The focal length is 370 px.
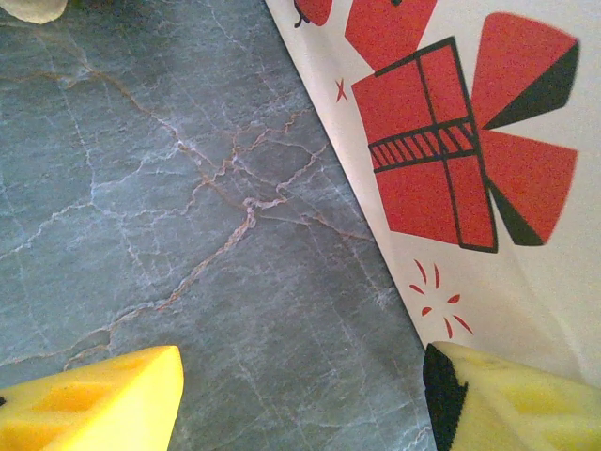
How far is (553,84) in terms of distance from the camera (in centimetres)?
6.2

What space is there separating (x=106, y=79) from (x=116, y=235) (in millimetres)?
50

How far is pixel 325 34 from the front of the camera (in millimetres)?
113

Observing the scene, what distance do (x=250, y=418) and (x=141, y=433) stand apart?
0.038 m

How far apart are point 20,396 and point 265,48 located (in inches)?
4.88

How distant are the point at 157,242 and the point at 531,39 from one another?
0.329 feet

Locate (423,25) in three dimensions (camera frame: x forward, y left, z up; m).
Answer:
(0.081, -0.028, 0.045)

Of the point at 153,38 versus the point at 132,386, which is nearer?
the point at 132,386

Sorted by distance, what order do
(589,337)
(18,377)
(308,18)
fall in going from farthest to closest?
(308,18) → (18,377) → (589,337)

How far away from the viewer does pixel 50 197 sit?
103mm

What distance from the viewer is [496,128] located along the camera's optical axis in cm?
7.4

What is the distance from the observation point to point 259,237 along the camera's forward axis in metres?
0.118

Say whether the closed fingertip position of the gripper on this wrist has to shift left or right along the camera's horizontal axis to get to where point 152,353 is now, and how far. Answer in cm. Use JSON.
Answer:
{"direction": "left", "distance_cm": 3.5}

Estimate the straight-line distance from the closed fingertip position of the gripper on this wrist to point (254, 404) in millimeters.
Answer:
25

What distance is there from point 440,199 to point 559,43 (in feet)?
0.138

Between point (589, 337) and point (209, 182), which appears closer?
point (589, 337)

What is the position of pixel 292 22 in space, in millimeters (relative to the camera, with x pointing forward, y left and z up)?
(127, 1, 70)

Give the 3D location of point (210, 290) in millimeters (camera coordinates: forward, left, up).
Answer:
(110, 25, -19)

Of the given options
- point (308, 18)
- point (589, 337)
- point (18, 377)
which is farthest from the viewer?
point (308, 18)

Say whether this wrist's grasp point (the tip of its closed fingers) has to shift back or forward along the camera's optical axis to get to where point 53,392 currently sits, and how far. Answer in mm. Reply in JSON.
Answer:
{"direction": "back", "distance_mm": 23}

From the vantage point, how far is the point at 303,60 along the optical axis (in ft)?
0.423

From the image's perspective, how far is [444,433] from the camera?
8.0 centimetres

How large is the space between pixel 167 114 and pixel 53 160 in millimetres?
36

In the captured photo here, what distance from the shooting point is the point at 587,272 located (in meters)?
0.068

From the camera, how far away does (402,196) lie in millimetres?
109

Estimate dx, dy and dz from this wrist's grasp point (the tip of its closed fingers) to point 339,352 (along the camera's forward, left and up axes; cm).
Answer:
(2.3, -1.3, -0.5)
